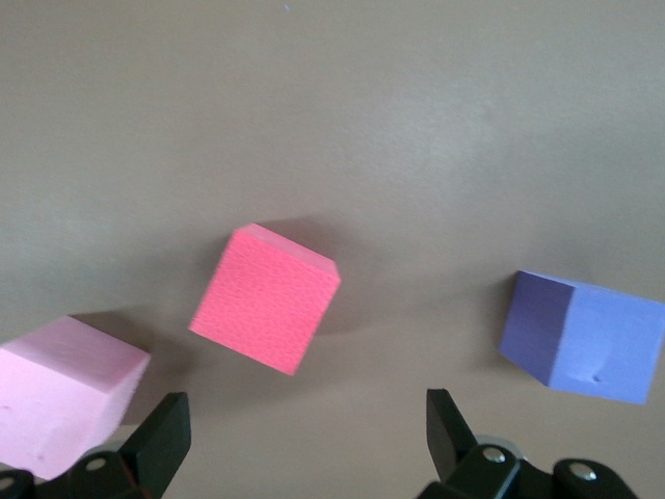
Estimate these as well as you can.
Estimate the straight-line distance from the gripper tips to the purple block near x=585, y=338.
16.6 cm

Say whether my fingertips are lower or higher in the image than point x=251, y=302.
lower

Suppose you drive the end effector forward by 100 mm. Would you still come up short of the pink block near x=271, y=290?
no

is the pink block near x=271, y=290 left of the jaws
yes

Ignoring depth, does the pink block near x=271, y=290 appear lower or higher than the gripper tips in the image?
higher

